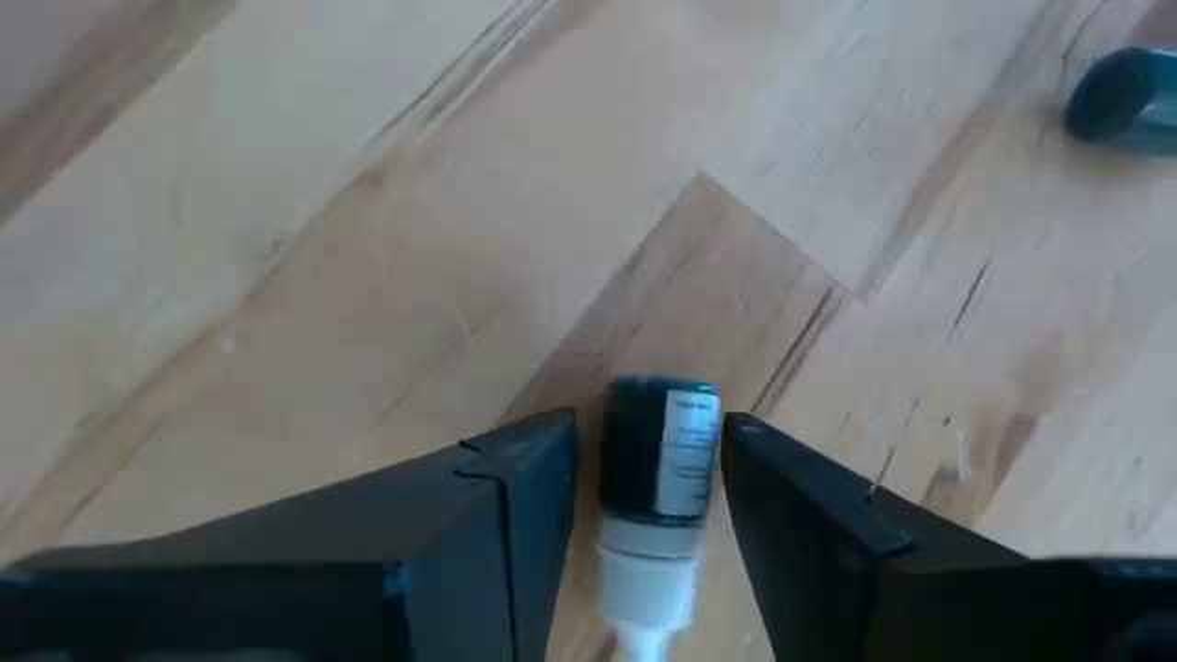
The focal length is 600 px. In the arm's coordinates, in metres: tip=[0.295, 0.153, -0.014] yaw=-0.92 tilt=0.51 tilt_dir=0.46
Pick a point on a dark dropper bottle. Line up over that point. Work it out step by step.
Dark dropper bottle: at (657, 458)
Spot straight below the gripper: (657, 434)
Gap right in the image ≈ -0.004 m
Gap up in the image ≈ -0.003 m
Image right, in the arm's axes = (cos(yaw), sin(yaw)) = (cos(-0.92), sin(-0.92)) = (0.606, -0.796)
Image up, in the arm's axes = (-sin(yaw), cos(yaw)) = (0.796, 0.606)
Move = gap right × image right + gap up × image up = -0.004 × (0.606, -0.796) + (-0.003) × (0.796, 0.606) = (-0.005, 0.001) m
Target = tip + move = (0.295, 0.153) + (-0.005, 0.001) = (0.290, 0.154) m
Length of the move = √((-0.005)² + 0.001²) = 0.005 m
Lined up before the move (within 0.02 m)? 0.005 < 0.02, so yes
